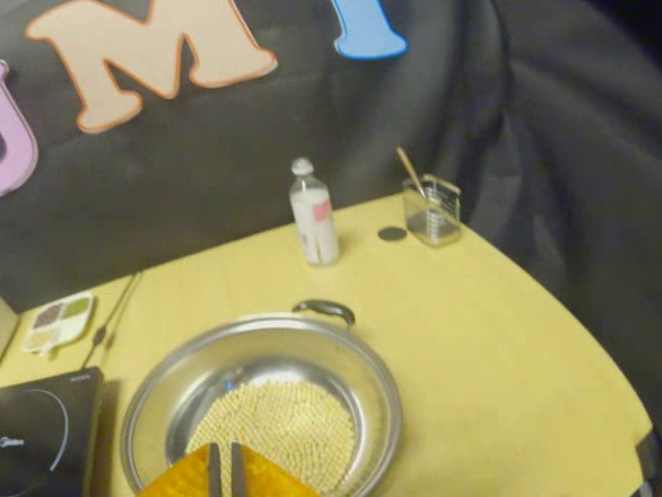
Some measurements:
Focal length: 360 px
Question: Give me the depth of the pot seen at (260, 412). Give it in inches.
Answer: Roughly 13.3 inches.

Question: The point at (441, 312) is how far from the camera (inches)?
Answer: I'd estimate 18.3 inches.

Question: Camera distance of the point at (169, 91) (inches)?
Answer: 19.3 inches.

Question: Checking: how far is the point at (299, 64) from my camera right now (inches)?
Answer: About 21.8 inches.

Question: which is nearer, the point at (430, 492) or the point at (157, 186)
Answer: Going with the point at (430, 492).

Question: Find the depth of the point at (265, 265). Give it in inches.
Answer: I'd say 23.8 inches.

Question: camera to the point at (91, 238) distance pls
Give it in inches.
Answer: It's roughly 21.8 inches from the lens.

